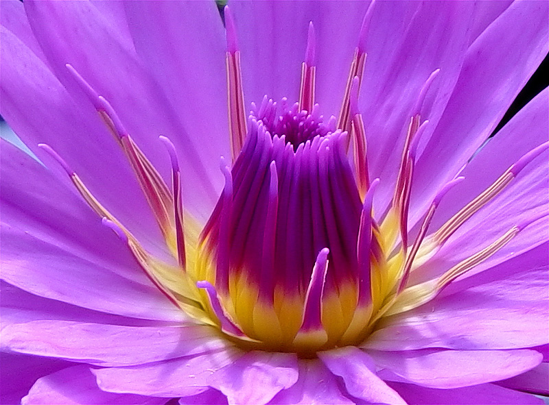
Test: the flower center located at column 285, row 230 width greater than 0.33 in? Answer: yes
